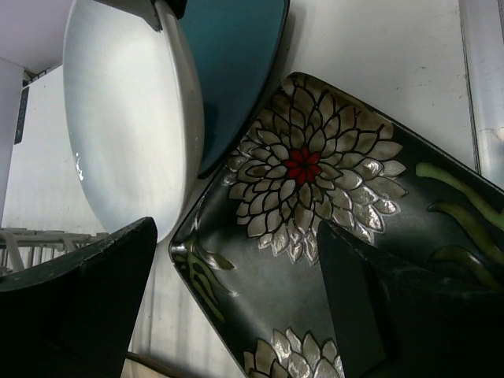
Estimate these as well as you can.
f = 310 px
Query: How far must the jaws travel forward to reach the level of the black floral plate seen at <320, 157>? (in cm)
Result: 8.0 centimeters.
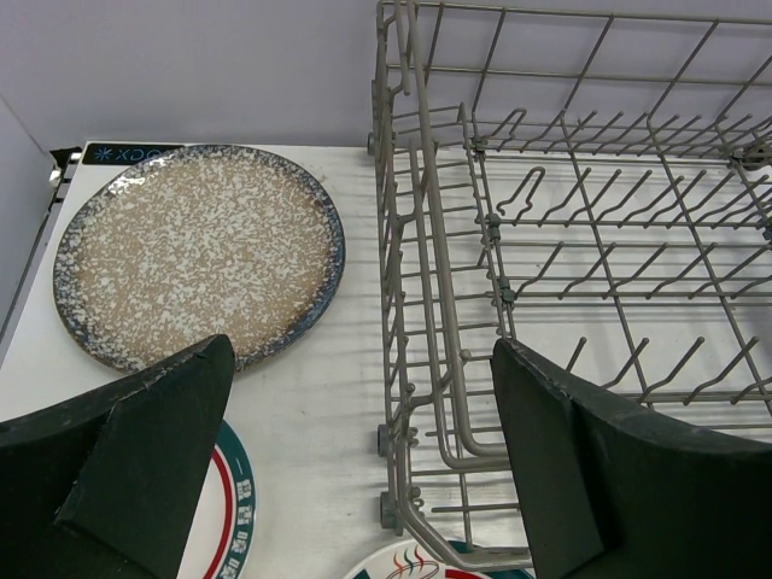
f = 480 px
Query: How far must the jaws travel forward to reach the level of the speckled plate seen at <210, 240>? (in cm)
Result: 26.2 centimeters.
